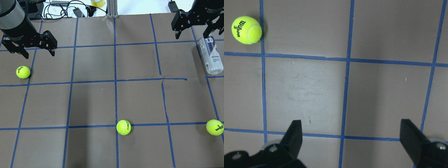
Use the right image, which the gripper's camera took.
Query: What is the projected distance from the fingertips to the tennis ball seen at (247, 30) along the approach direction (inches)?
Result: 9.7
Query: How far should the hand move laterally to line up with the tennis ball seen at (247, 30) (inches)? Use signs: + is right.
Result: -9.2
